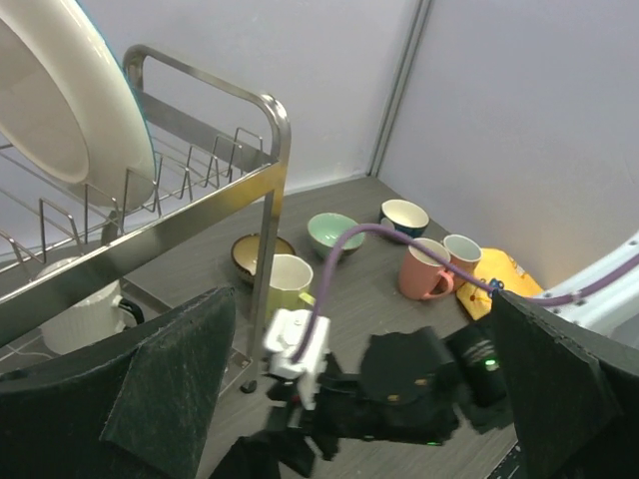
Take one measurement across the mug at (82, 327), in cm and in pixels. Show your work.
Real size ≈ 10.9 cm
Opposite edges: (47, 348), (129, 301)
Apparent size = √((129 − 47)² + (348 − 301)²) = 95 px
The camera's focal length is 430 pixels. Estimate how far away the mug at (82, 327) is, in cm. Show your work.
Distance = focal length × real size / apparent size = 430 × 10.9 / 95 = 49.3 cm
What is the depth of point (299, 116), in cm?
96.1
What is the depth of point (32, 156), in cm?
33.3
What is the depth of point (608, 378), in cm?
7.6
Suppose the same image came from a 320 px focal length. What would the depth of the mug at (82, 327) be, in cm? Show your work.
Distance = focal length × real size / apparent size = 320 × 10.9 / 95 = 36.7 cm
